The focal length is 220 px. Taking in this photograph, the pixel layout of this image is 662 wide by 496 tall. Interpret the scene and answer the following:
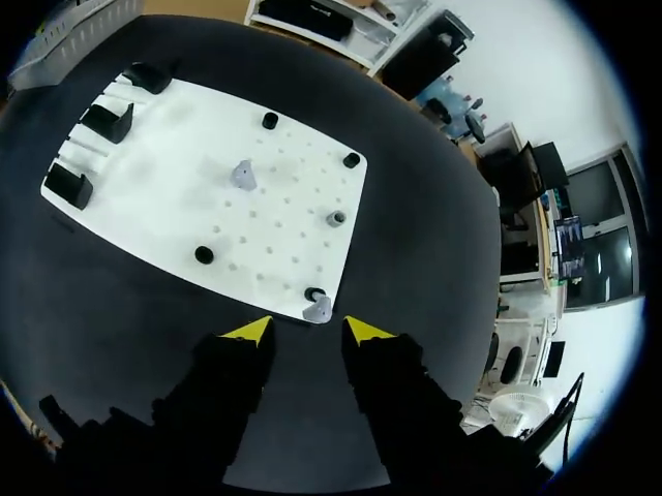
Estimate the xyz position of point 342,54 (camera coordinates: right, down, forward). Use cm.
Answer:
(22.9, -164.7, 138.9)

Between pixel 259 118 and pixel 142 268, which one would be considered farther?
pixel 259 118

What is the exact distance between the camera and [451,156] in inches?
11.91

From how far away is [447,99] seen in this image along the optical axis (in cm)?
146.1

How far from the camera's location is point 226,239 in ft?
0.46

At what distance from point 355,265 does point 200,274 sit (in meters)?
0.12

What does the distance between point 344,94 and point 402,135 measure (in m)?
0.09

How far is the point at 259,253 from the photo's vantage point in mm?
149

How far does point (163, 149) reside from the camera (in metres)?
0.13

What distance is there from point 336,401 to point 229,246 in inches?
6.28

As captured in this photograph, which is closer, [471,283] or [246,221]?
[246,221]

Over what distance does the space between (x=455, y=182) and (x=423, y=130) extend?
0.10 meters

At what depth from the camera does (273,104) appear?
180 mm

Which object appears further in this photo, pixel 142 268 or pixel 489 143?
pixel 489 143

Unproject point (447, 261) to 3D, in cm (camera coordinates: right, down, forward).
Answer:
(16.6, 2.6, 24.3)

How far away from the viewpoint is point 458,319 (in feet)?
0.79

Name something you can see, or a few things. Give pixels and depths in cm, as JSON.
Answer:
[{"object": "lavender earbud", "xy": [316, 306], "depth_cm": 12.8}, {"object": "grey peg", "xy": [336, 219], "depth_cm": 17.4}]

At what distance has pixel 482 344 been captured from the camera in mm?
272
